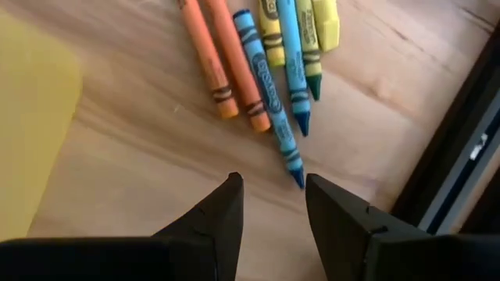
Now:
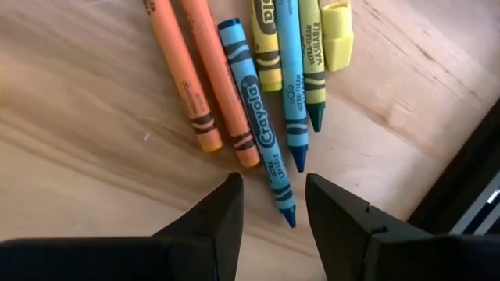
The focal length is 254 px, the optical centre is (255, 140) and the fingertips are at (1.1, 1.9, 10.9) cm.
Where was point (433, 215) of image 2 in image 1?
[424, 178]
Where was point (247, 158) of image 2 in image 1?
[259, 123]
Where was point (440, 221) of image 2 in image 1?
[430, 182]
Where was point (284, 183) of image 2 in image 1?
[292, 145]
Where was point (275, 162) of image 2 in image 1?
[283, 127]
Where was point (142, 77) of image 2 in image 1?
[174, 59]
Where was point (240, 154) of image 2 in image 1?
[253, 120]
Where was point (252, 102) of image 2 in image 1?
[262, 75]
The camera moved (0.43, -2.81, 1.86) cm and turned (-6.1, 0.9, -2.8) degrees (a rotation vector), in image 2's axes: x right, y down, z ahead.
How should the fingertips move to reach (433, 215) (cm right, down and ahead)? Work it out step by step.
Match in image 1: (424, 178)
Lens distortion: small
Without the rotation = (424, 178) rotated by (6.1, -0.9, 2.8) degrees = (415, 158)
Parallax in y = 158 - 215 = -57 px
Pixels from centre = 158 - 140 = 18 px
Depth = (focal length * move down - pixels from centre * move ahead) / parallax = (254 * (-2.81) - 18 * 1.86) / (-57) = (-713.74 - 33.48) / (-57) = -747.22 / (-57) = 13.1 cm
Right of the camera = (x - centre x) * depth / focal length = (433 - 255) * 13.1 / 254 = 9.2 cm
Down from the camera = (y - centre y) * depth / focal length = (215 - 140) * 13.1 / 254 = 3.9 cm
From the fingertips = (right, down, depth) - fingertips = (9.2, 3.9, 13.1) - (1.1, 1.9, 10.9) = (8.1, 2.0, 2.2) cm
Between the fingers? no
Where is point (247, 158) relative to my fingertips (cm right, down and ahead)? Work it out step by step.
Match in image 1: (259, 123)
Lens distortion: small
Without the rotation = (259, 123) rotated by (6.1, -0.9, 2.8) degrees = (257, 96)
Parallax in y = 96 - 158 = -62 px
Pixels from centre = 96 - 140 = -44 px
Depth = (focal length * move down - pixels from centre * move ahead) / parallax = (254 * (-2.81) - (-44) * 1.86) / (-62) = (-713.74 - (-81.84)) / (-62) = -631.9 / (-62) = 10.2 cm
Right of the camera = (x - centre x) * depth / focal length = (247 - 255) * 10.2 / 254 = -0.3 cm
Down from the camera = (y - centre y) * depth / focal length = (158 - 140) * 10.2 / 254 = 0.7 cm
From the fingertips = (right, down, depth) - fingertips = (-0.3, 0.7, 10.2) - (1.1, 1.9, 10.9) = (-1.4, -1.2, -0.7) cm
Between the fingers? maybe
